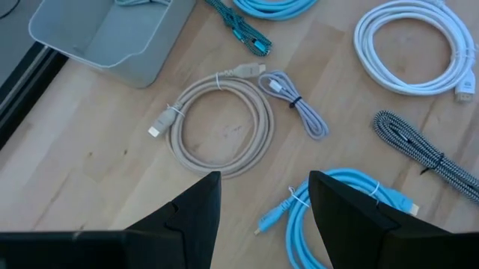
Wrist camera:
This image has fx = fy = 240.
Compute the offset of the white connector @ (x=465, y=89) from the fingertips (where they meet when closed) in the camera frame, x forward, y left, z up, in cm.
(19.0, -26.9, 7.9)

